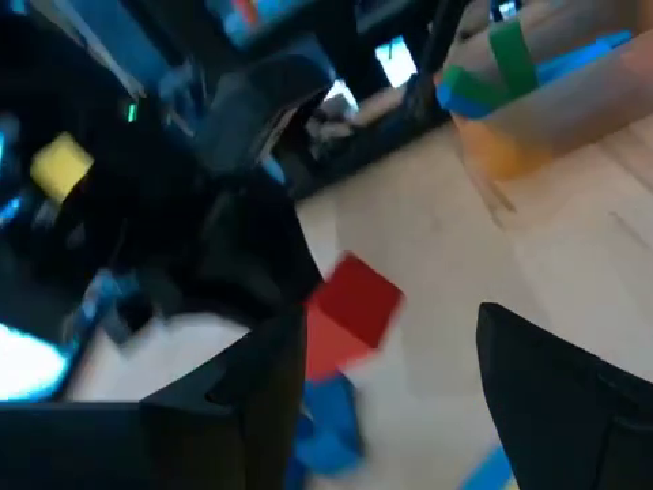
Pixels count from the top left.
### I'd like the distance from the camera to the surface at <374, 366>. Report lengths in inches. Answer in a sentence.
The surface at <374, 366> lies at roughly 12.2 inches from the camera.

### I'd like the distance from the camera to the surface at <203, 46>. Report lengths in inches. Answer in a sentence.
The surface at <203, 46> lies at roughly 17.0 inches from the camera.

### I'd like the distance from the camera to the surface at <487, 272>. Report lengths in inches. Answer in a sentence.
The surface at <487, 272> lies at roughly 12.3 inches from the camera.

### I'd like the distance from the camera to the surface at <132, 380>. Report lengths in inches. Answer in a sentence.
The surface at <132, 380> lies at roughly 18.8 inches from the camera.

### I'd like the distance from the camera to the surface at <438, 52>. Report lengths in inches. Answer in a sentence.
The surface at <438, 52> lies at roughly 17.0 inches from the camera.

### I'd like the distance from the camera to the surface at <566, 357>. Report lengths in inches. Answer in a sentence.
The surface at <566, 357> lies at roughly 2.9 inches from the camera.

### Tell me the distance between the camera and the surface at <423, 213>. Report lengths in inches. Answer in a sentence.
The camera is separated from the surface at <423, 213> by 15.7 inches.

